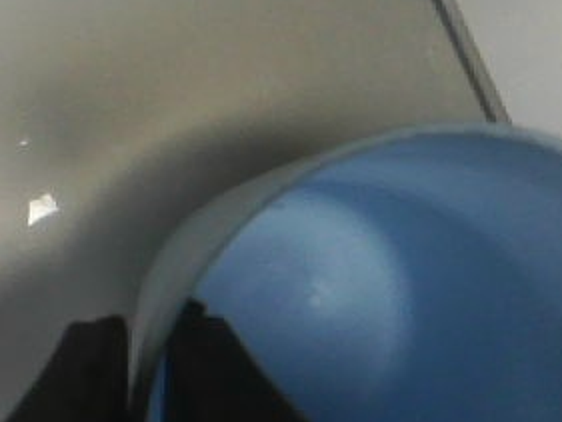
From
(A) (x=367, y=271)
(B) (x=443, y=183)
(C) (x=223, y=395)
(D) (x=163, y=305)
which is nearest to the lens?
(C) (x=223, y=395)

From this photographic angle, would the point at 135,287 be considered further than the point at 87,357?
Yes

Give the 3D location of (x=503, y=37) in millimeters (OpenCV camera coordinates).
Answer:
(55, -44, 256)

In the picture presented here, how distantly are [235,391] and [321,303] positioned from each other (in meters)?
0.10

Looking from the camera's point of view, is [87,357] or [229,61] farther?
[229,61]

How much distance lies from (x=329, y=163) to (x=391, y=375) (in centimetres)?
5.3

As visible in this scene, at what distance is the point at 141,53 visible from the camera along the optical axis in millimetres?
191

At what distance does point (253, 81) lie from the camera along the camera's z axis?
0.20 meters

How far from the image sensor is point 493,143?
0.520ft

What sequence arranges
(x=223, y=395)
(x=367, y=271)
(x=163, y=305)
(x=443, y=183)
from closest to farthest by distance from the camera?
(x=223, y=395) < (x=163, y=305) < (x=443, y=183) < (x=367, y=271)

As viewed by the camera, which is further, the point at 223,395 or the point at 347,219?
the point at 347,219

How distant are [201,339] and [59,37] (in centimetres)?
9.2

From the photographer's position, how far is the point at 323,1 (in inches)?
8.03

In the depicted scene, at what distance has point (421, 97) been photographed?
0.21 metres

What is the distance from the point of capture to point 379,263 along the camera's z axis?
19.4cm

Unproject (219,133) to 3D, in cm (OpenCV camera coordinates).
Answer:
(-1.2, -1.6, 19.7)

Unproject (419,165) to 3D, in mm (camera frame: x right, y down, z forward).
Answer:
(23, -8, 173)

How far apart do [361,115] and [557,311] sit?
58 mm

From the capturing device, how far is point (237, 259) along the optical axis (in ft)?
0.64

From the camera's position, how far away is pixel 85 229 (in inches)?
7.44

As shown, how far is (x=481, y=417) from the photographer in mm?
180

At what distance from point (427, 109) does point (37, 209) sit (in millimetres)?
84
